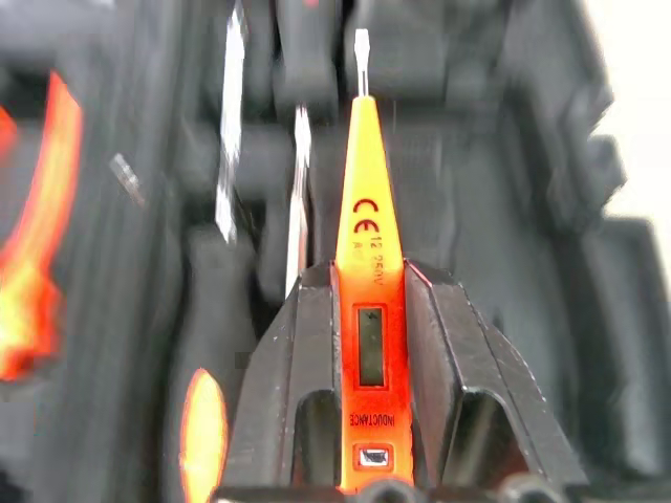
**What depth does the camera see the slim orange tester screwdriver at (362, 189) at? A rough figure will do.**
~4 in.

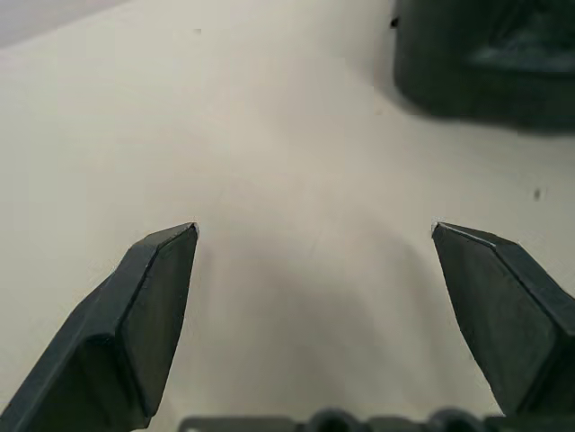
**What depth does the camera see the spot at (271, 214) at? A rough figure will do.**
~5 in.

